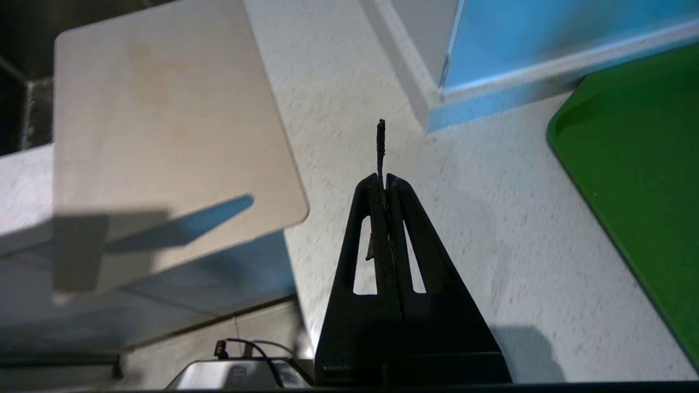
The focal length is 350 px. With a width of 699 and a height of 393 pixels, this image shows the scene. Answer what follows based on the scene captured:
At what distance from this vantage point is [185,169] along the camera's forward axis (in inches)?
15.34

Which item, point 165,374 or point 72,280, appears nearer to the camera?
point 72,280

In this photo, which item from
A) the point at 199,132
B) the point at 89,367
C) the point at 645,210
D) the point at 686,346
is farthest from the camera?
the point at 89,367

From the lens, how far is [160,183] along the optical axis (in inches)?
15.09

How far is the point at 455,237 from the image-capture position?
1.120ft

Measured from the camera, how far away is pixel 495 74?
1.174 ft

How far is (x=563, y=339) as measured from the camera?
29.8cm

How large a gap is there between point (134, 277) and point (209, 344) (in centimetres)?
87.8

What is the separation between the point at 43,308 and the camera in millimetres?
578

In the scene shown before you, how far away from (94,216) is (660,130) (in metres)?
0.616

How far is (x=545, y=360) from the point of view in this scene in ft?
0.961

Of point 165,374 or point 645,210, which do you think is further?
point 165,374

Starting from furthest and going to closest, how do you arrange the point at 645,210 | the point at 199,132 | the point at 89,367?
the point at 89,367 > the point at 199,132 > the point at 645,210

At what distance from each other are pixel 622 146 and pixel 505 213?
0.504 feet

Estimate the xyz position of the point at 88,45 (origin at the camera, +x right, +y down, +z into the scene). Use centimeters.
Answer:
(-35.7, -20.9, 47.7)

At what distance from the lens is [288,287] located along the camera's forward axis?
950mm

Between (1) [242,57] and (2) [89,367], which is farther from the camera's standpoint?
(2) [89,367]

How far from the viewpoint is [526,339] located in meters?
0.301

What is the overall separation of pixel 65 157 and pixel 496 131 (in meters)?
0.494

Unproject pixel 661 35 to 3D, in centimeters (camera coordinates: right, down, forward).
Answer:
(34.0, -17.6, 37.4)

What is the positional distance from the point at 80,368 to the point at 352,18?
1.143 m

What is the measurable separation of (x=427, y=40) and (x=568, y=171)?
195mm

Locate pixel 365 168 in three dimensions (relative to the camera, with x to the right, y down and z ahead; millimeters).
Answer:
(17, -31, 379)
